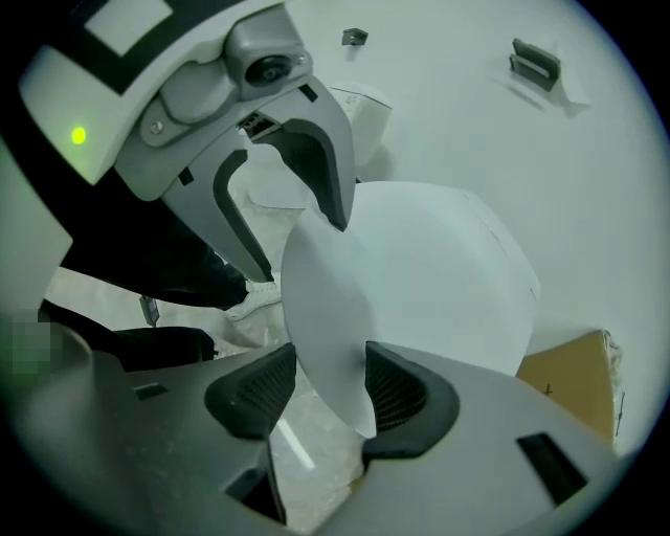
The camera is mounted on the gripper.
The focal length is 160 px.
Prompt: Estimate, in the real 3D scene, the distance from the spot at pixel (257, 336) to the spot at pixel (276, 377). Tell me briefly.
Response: Estimated: 528 mm.

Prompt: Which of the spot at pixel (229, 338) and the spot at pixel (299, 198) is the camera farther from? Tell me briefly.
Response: It's the spot at pixel (299, 198).

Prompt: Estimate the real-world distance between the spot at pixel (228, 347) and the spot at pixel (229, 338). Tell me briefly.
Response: They're about 82 mm apart.

